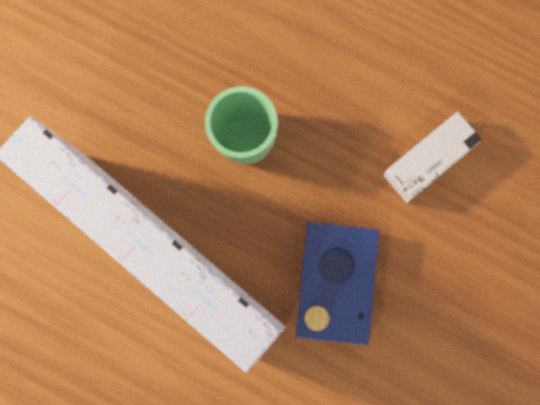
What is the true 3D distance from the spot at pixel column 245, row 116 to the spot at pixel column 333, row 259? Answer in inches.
4.9
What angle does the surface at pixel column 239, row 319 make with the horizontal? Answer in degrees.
0
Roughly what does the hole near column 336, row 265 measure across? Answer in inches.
1.0
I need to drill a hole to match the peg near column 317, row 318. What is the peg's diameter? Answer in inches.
0.6
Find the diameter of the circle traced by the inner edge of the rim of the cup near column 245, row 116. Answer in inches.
1.7
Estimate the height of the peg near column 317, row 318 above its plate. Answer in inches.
1.8
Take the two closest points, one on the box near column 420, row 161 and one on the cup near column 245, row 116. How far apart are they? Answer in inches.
3.3
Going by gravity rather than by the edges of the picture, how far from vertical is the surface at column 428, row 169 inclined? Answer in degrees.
90
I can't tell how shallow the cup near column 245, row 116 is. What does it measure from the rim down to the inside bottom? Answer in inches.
2.0
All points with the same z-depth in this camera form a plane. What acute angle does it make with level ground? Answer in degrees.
8
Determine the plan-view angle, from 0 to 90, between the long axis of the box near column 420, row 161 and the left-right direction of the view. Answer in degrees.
39
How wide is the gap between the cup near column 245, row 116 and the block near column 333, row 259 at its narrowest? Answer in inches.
2.2
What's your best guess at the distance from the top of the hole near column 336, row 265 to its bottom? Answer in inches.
0.4
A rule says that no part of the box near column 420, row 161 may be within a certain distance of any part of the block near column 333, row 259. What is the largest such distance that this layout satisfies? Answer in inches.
1.2
